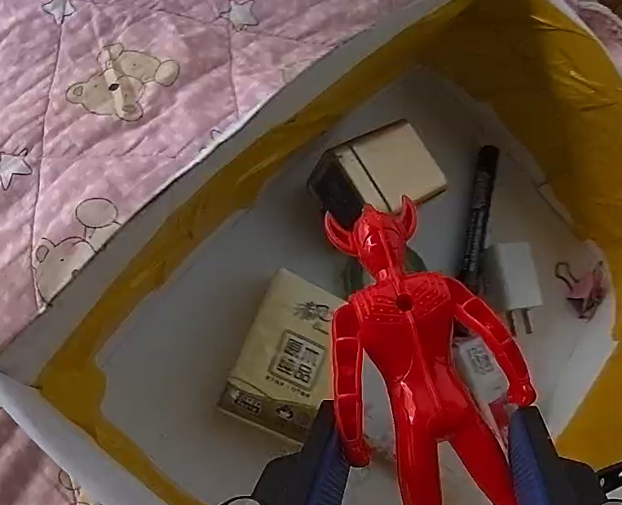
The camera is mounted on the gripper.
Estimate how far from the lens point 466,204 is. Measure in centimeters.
That's 31.2 cm.

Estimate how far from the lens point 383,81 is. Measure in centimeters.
29.3 cm, roughly.

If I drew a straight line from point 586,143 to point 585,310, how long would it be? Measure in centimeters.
It comes to 12.0 cm.

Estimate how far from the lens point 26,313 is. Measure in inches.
It's roughly 8.8 in from the lens.

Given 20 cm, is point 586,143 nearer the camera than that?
no

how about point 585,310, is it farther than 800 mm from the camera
no

